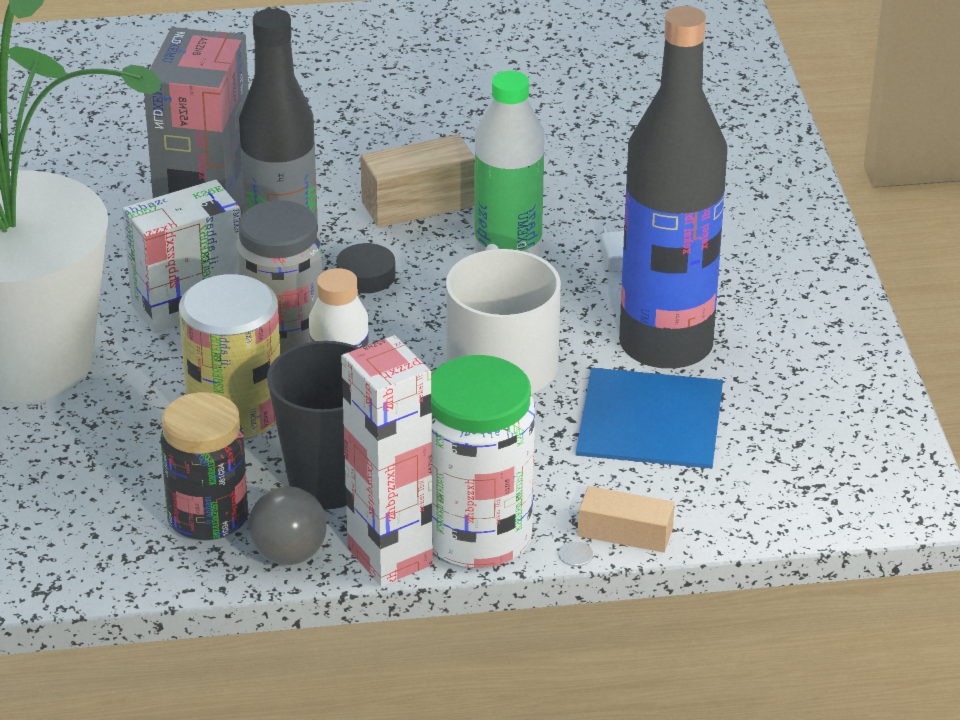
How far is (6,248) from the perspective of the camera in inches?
82.23

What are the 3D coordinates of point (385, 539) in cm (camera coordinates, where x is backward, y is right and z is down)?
(-196.5, -6.7, 12.8)

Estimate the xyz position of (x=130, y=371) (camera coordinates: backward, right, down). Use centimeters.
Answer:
(-218.6, -27.6, 0.9)

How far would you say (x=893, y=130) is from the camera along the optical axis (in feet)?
11.65

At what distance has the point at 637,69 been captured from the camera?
2.54m

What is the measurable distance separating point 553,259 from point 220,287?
0.34 m

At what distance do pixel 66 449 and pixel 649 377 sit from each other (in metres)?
0.46

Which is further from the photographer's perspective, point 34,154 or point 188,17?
point 188,17

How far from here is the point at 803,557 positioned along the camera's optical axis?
2.02 meters

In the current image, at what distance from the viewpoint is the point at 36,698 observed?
2866mm

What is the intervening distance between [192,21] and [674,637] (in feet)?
2.79

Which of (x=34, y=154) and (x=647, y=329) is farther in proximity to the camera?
(x=34, y=154)

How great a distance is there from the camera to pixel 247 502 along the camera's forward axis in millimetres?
2038

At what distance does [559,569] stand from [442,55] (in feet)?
2.32

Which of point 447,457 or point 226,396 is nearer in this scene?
point 447,457

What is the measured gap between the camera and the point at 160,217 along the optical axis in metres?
2.18

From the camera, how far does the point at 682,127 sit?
2.07 metres
